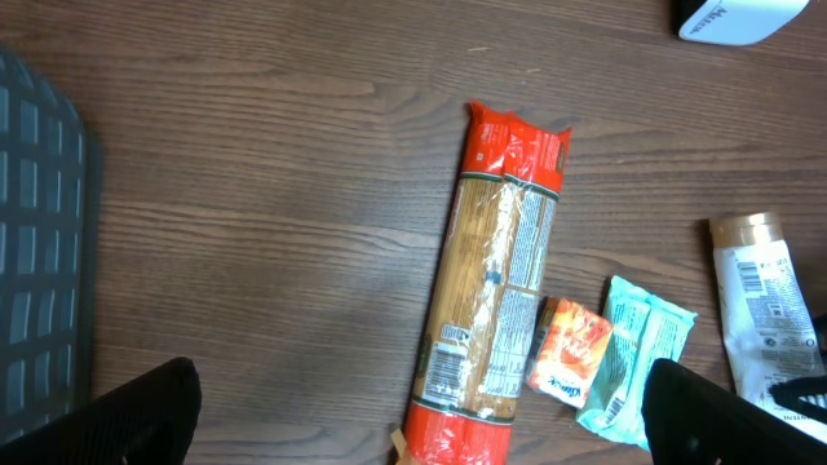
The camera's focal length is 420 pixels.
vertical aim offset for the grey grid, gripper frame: 1.9 centimetres up
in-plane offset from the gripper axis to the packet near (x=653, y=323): 19.8 centimetres to the right, 14.8 centimetres down
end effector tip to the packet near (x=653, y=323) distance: 32.5 centimetres
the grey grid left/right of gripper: left
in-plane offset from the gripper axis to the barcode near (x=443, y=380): 2.1 centimetres to the right, 16.6 centimetres down
